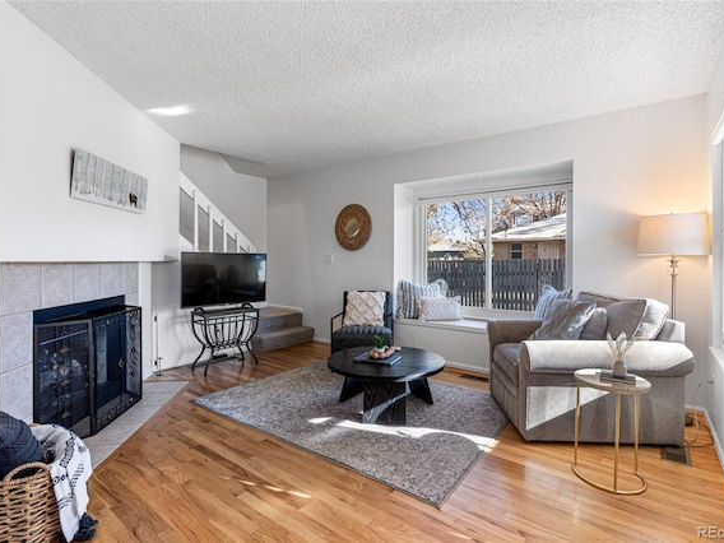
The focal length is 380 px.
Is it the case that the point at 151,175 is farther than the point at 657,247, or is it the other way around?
the point at 151,175

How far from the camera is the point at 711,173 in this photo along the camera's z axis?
106 inches

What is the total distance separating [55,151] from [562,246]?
14.2ft

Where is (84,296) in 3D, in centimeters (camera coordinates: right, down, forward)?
(-207, 19, 287)

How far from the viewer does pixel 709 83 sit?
2.68 m

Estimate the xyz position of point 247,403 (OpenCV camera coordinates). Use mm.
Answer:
(-931, 1081, 3109)

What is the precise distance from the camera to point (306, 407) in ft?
9.90

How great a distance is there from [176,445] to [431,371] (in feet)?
5.73

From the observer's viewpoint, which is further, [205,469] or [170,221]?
[170,221]

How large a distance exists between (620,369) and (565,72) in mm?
1996

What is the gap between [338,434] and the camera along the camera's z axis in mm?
2546

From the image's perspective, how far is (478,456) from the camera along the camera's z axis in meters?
2.23

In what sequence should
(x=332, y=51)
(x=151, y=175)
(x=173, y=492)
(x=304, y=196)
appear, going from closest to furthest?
(x=173, y=492) < (x=332, y=51) < (x=151, y=175) < (x=304, y=196)

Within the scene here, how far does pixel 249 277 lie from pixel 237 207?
179 centimetres

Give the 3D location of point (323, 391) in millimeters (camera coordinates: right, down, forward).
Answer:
(-342, 1071, 3355)

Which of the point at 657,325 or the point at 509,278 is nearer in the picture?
the point at 657,325

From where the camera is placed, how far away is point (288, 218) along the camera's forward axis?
5756mm

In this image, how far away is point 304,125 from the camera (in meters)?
3.67

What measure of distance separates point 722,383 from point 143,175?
4.64 metres

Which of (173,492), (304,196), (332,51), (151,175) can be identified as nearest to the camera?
(173,492)

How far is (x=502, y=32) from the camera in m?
2.15

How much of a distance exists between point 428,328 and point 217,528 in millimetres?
3034

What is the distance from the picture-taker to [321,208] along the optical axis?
533 cm
